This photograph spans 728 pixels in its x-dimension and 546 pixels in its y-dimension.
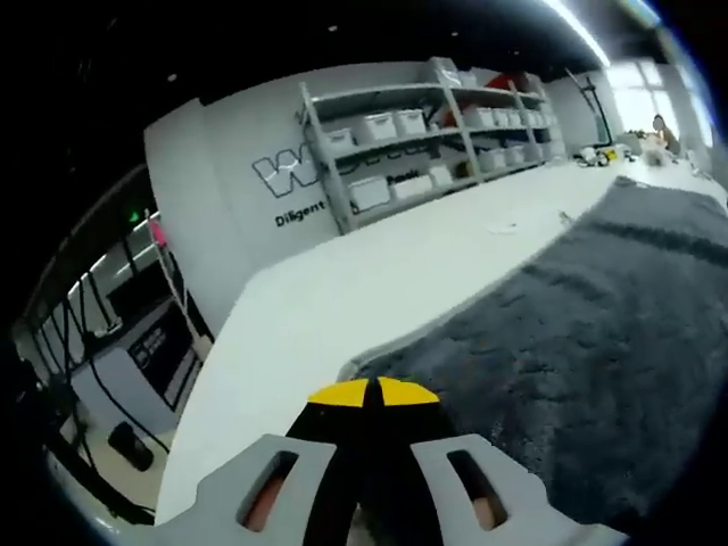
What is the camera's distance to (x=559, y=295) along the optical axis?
13.7cm

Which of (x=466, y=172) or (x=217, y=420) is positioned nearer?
(x=217, y=420)

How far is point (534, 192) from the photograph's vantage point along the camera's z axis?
510 mm

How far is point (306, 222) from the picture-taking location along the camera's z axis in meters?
2.430

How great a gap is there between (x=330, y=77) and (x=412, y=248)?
114.39 inches

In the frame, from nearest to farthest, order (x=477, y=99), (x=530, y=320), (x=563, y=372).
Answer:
(x=563, y=372)
(x=530, y=320)
(x=477, y=99)

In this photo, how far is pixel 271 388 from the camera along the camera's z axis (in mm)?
176

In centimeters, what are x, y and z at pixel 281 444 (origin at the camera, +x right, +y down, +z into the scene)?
(-2.8, 5.6, 6.0)

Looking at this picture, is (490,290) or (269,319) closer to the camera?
(490,290)

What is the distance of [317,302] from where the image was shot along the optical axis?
330 mm

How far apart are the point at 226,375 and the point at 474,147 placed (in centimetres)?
383.5

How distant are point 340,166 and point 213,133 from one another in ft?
4.864

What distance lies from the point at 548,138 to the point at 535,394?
17.461 ft

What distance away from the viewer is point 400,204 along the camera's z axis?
2.213 metres

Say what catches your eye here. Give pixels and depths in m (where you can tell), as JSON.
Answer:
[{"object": "white table", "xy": [374, 273], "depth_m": 0.357}, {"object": "dark grey towel", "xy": [592, 330]}]

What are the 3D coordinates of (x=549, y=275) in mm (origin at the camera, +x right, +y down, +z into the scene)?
(154, 3, 162)

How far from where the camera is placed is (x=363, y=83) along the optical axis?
2.301 metres

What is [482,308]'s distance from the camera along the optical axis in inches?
6.57
